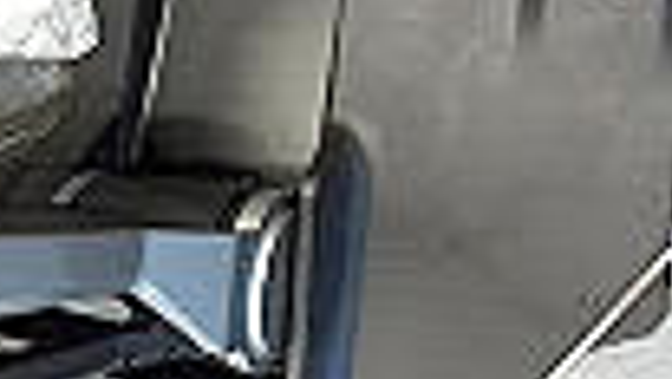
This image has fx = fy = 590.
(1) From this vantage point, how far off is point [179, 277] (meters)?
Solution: about 0.326 meters
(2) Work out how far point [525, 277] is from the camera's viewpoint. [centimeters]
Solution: about 38.8 centimeters
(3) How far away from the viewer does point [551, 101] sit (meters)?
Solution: about 0.390 meters
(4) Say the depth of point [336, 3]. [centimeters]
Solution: about 47.1 centimeters
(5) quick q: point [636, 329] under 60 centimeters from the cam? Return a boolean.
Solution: true
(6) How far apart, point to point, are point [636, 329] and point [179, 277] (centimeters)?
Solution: about 28.8 centimeters
